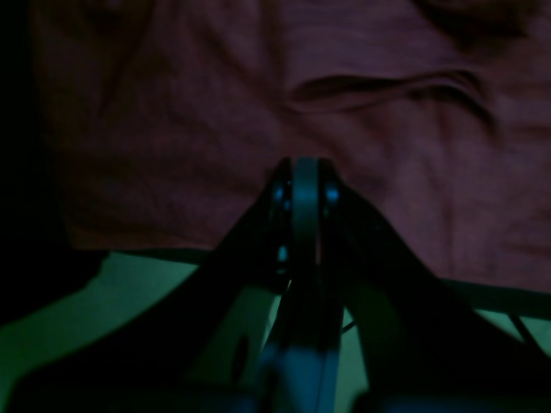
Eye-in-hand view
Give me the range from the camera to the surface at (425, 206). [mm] 152 millimeters
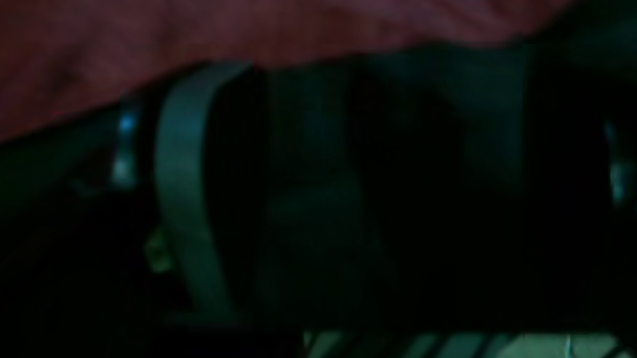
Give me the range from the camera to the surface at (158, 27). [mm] 169 millimeters
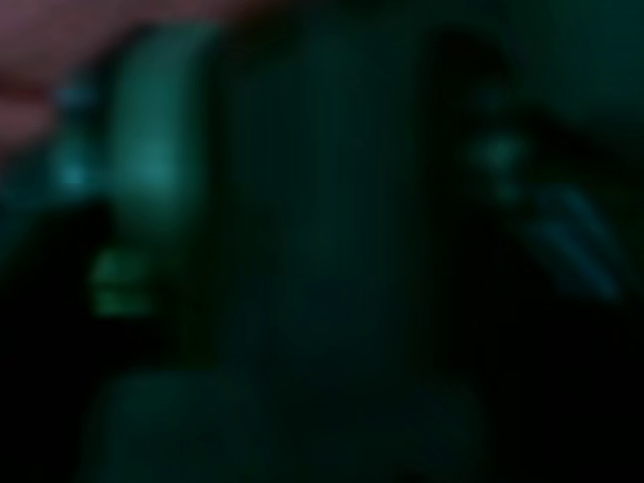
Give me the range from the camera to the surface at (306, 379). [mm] 189 millimeters
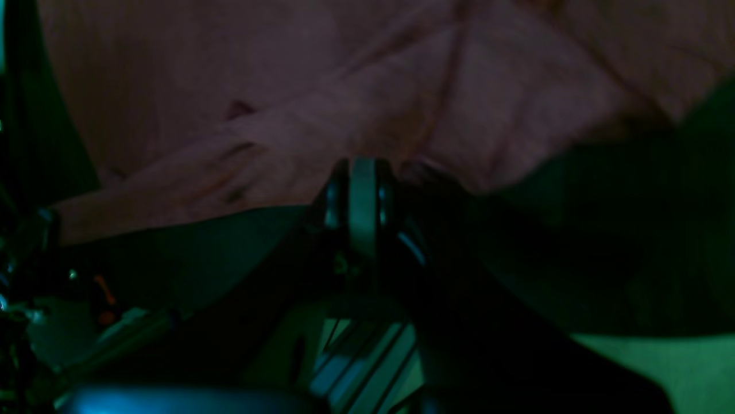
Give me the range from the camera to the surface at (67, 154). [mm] 376 millimeters
